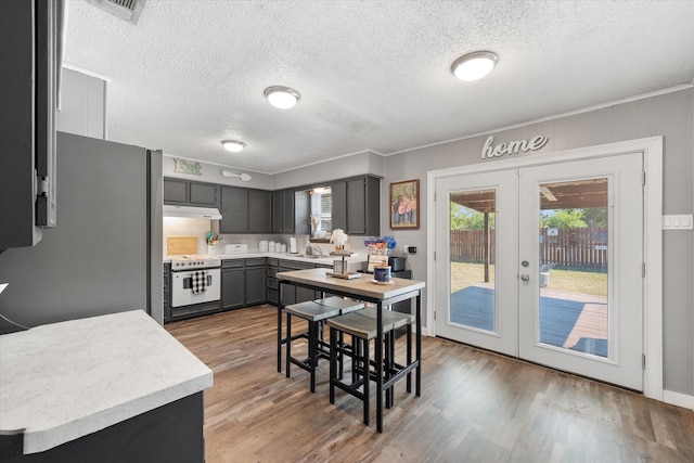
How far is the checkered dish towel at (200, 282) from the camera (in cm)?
443.8
